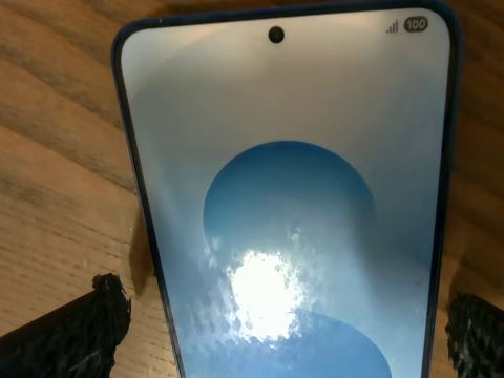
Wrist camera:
how much do we translate the arm in the plane normal to the approach direction to target the phone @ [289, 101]
Answer in a sentence.

The move is 0.1cm to the right and 5.6cm up.

